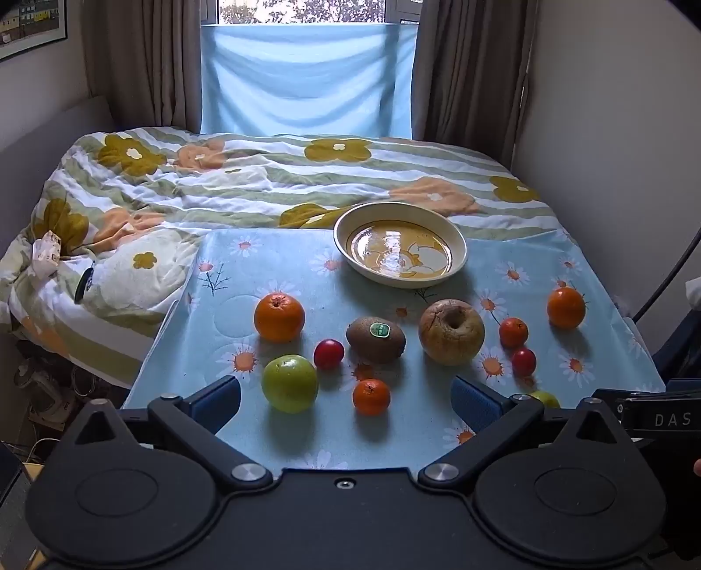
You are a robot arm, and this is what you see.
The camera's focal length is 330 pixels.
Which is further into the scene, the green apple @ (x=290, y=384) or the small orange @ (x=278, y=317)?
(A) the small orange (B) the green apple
A
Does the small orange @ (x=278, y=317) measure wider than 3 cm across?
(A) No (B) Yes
B
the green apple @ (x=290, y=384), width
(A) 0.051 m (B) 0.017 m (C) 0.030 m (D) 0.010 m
A
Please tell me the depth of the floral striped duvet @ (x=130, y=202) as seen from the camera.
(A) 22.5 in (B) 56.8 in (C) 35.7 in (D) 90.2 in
C
